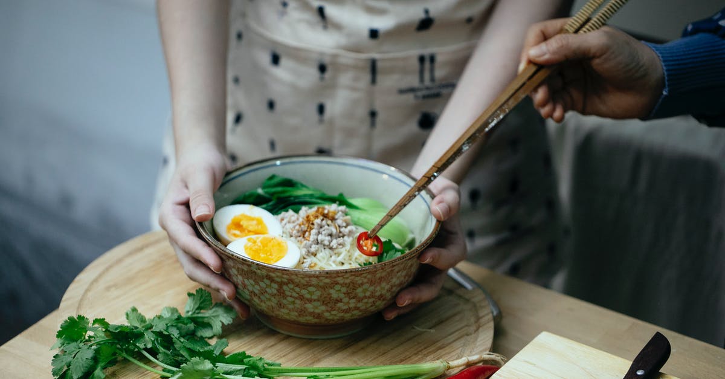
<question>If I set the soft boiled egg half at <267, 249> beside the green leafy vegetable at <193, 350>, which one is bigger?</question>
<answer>green leafy vegetable</answer>
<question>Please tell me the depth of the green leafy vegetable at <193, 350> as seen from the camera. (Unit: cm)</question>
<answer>68.6</answer>
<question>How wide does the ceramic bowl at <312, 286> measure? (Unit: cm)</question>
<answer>16.4</answer>
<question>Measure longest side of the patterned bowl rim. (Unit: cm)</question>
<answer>18.4</answer>
